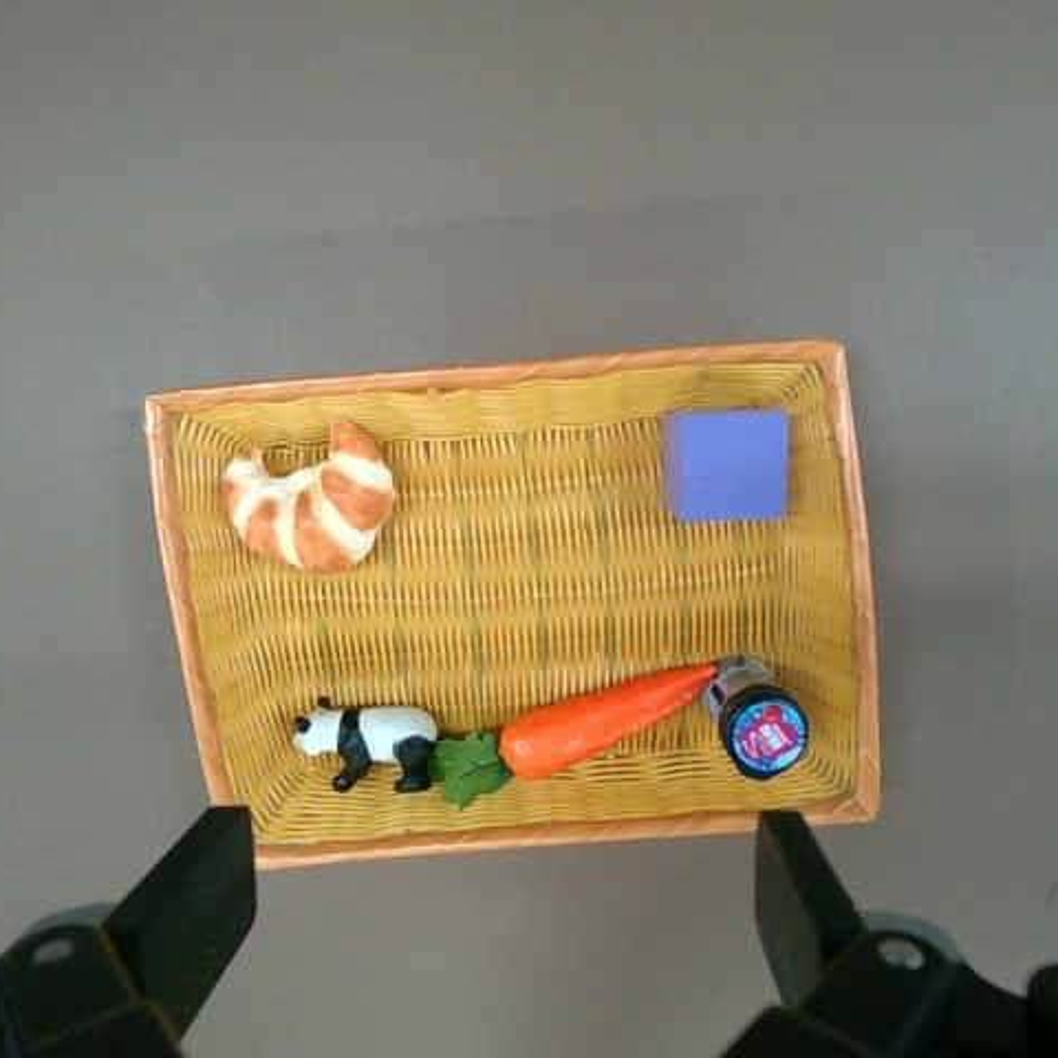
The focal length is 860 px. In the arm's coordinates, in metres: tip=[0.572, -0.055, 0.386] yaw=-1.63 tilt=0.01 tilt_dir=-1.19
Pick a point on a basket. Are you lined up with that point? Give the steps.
Basket: at (530, 578)
Spot straight below the gripper: (536, 586)
Error right in the picture ≈ -0.003 m
Error up in the picture ≈ 0.006 m
Picture right, in the arm's axes = (cos(yaw), sin(yaw)) = (cos(-1.63), sin(-1.63)) = (-0.059, -0.998)
Picture up, in the arm's axes = (-sin(yaw), cos(yaw)) = (0.998, -0.059)
Move = error right × picture right + error up × picture up = -0.003 × (-0.059, -0.998) + 0.006 × (0.998, -0.059) = (0.006, 0.003) m
Target = tip + move = (0.572, -0.055) + (0.006, 0.003) = (0.578, -0.052) m
Length of the move = √(0.006² + 0.003²) = 0.007 m
Lined up (within 0.02 m)? 0.007 < 0.02, so yes
